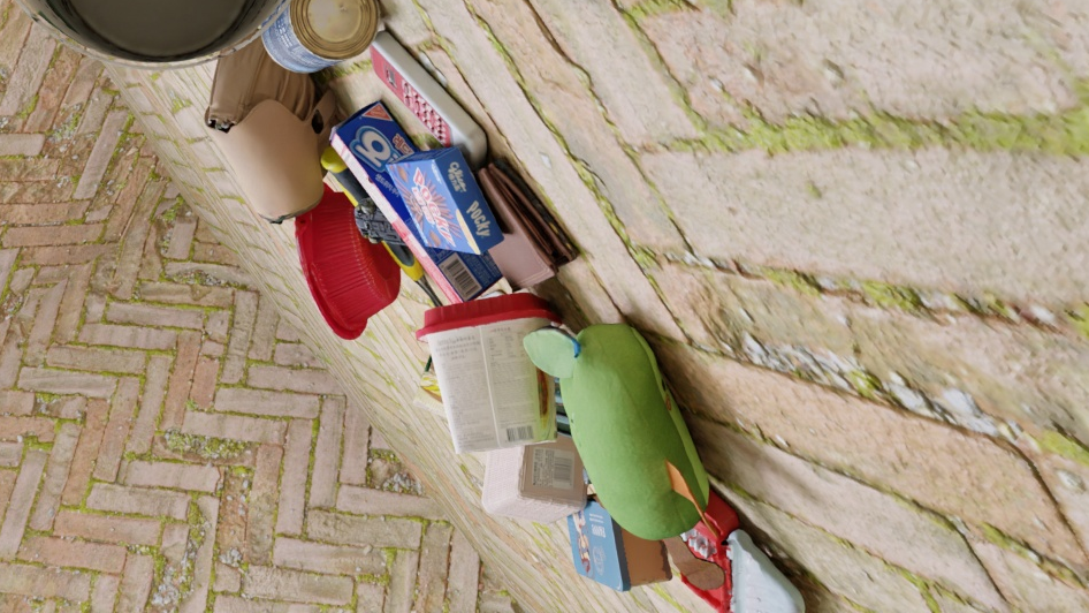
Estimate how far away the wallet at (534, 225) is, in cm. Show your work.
Endpoints: (478, 170), (555, 275)
Real size ≈ 10.6 cm
Size in pixels = sqrt((555 - 478)^2 + (275 - 170)^2) = 130 px
Focal length ≈ 1060 px
Distance = focal length * real size / size in pixels = 1060 * 10.6 / 130 = 86.4 cm
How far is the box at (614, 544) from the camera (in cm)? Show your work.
Endpoints: (569, 515), (669, 579)
Real size ≈ 12.2 cm
Size in pixels = sqrt((669 - 569)^2 + (579 - 515)^2) = 119 px
Distance = focal length * real size / size in pixels = 1060 * 12.2 / 119 = 108.7 cm
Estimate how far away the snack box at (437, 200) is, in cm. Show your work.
Endpoints: (423, 151), (476, 254)
Real size ≈ 9.8 cm
Size in pixels = sqrt((476 - 423)^2 + (254 - 151)^2) = 116 px
Distance = focal length * real size / size in pixels = 1060 * 9.8 / 116 = 89.6 cm
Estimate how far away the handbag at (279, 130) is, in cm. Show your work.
Endpoints: (259, 38), (259, 215)
Real size ≈ 18.7 cm
Size in pixels = 215 - 38 = 177 px
Distance = focal length * real size / size in pixels = 1060 * 18.7 / 177 = 112.0 cm
